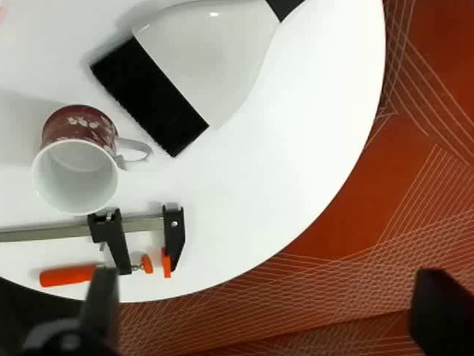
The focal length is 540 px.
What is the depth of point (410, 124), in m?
0.970
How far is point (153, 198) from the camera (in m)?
0.699
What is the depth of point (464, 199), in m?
1.061
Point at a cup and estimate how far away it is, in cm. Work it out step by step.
Position in the image: (77, 163)
Opposite edges: (50, 204), (111, 121)
Span in pixels = √((111 - 50)² + (204 - 121)²) = 103 px
True span ≈ 11.9 cm
Depth = focal length × true span / span in pixels = 540 × 11.9 / 103 = 62.4 cm
